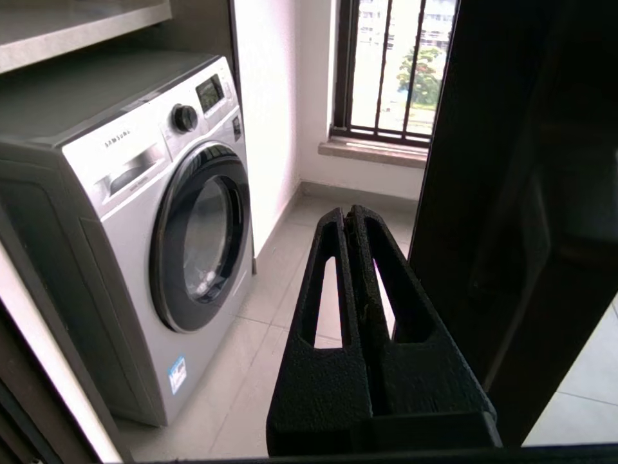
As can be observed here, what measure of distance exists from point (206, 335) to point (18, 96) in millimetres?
775

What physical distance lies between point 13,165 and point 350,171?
4.912 feet

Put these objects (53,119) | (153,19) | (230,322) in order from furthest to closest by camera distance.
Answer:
(230,322)
(153,19)
(53,119)

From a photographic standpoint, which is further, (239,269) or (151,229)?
(239,269)

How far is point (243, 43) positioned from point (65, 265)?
81.6 centimetres

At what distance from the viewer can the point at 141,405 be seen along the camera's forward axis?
111.7cm

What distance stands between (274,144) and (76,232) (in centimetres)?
106.2

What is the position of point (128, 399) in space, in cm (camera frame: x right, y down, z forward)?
(-48.5, 45.1, 110.8)

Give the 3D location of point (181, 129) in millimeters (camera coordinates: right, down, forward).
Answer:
(-280, -225, 910)

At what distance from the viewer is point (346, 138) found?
6.758ft

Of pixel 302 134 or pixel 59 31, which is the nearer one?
pixel 59 31

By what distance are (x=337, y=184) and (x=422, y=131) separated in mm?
486

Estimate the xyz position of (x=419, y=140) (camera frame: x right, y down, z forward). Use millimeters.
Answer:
(528, -435, 1968)

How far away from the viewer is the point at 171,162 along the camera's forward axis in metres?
0.901

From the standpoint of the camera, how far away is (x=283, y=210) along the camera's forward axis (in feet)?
6.449

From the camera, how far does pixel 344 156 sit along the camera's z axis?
197.3cm

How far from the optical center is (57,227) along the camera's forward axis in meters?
0.756

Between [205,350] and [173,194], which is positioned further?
[205,350]

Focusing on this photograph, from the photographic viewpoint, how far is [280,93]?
5.449 ft

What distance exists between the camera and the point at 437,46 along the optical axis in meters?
1.754

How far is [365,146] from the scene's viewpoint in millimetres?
1969

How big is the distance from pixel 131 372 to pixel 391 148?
1.449 m

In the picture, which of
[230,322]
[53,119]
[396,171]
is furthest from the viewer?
[396,171]
